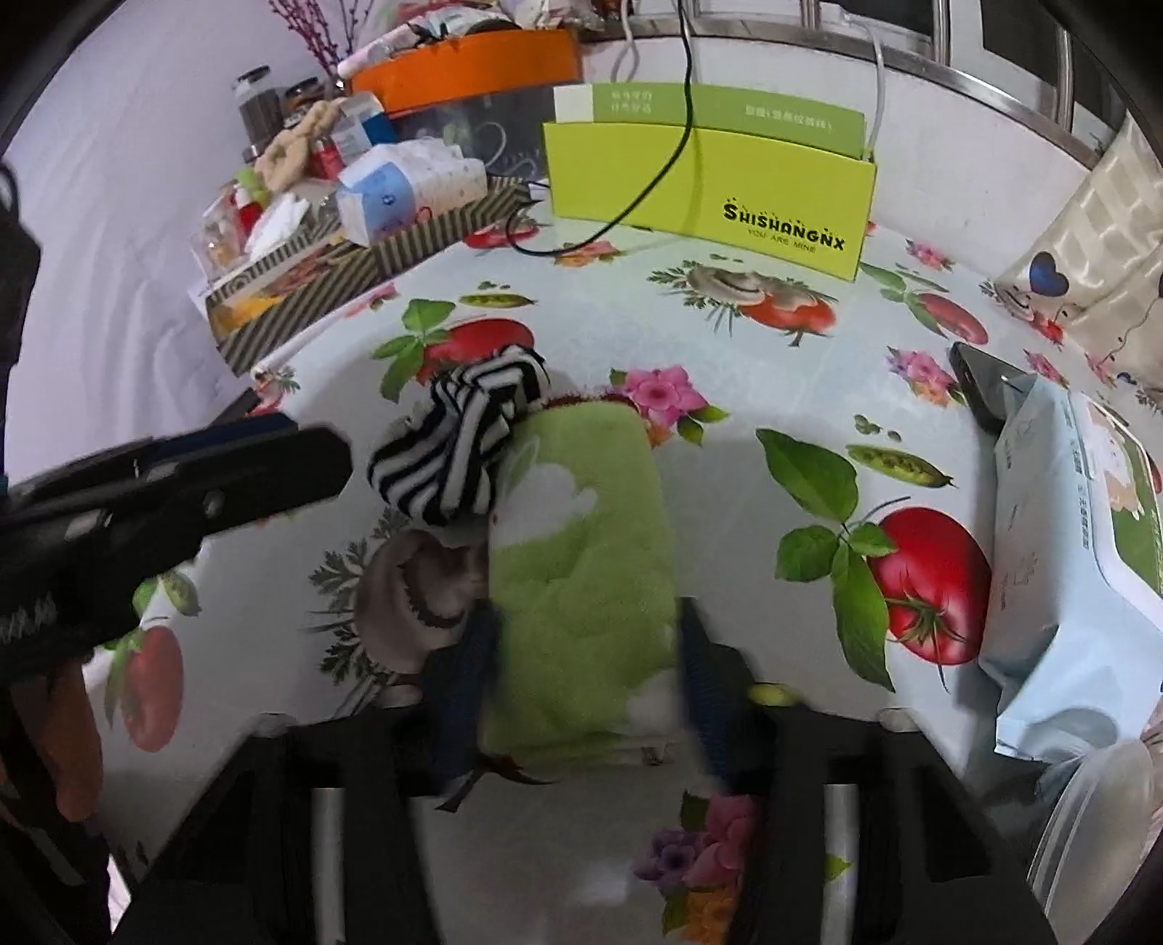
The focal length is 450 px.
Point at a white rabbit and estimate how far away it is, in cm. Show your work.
Location: (535, 507)
Edges: (490, 532), (568, 469)
Size in pixels = √((568 - 490)² + (532 - 469)²) = 100 px
Physical size ≈ 3.1 cm
Depth = focal length · physical size / size in pixels = 450 · 3.1 / 100 = 13.9 cm
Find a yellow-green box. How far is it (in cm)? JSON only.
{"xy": [789, 201], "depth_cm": 24.0}
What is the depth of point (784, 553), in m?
0.144
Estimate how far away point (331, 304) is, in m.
0.299
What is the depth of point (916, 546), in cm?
13.7
